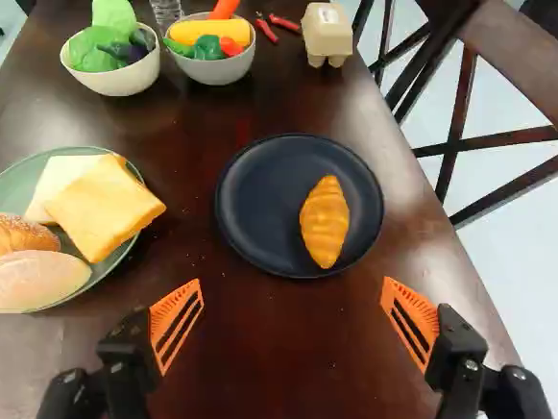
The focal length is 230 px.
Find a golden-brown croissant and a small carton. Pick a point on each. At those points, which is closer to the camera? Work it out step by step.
Golden-brown croissant: pixel (325, 220), depth ≈ 30.4 cm
Small carton: pixel (327, 36), depth ≈ 44.9 cm
Compare the depths: 30.4 < 44.9
Answer: golden-brown croissant
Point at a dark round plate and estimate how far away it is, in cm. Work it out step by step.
Pixel: (253, 207)
Edges: (214, 206), (383, 206)
Apparent size = 383 − 214 = 169 px
True size ≈ 25.6 cm
Distance from the camera = focal length × true size ÷ apparent size = 230 × 25.6 ÷ 169 = 34.8 cm
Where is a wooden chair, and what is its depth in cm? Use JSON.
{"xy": [522, 68], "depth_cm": 39.9}
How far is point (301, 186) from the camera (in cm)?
37.4
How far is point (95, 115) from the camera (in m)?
0.410
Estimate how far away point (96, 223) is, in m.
0.287
